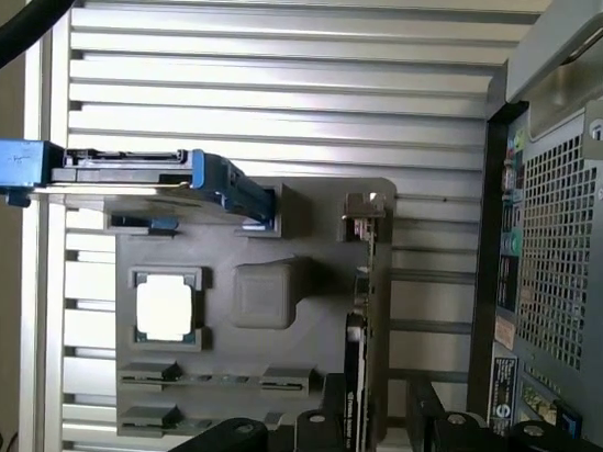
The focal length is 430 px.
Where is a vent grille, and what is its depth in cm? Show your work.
Location: (559, 185)
Edge pixels: (552, 356), (561, 145)
Size in pixels = √((561 − 552)² + (356 − 145)²) = 211 px
Physical size ≈ 11.0 cm
Distance from the camera = focal length × physical size ÷ size in pixels = 430 × 11.0 ÷ 211 = 22.4 cm
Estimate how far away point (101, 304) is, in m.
0.35
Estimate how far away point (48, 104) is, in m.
0.34
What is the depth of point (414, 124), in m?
0.33
